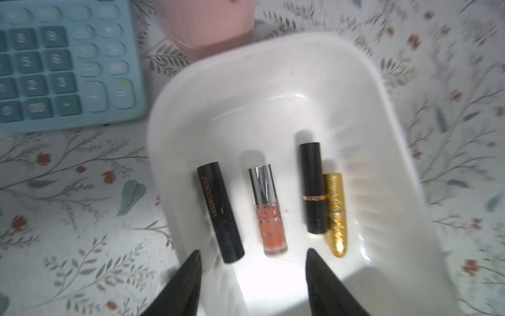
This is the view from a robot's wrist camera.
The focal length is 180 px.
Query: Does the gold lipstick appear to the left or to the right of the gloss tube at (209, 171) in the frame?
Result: right
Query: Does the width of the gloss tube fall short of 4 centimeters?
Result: yes
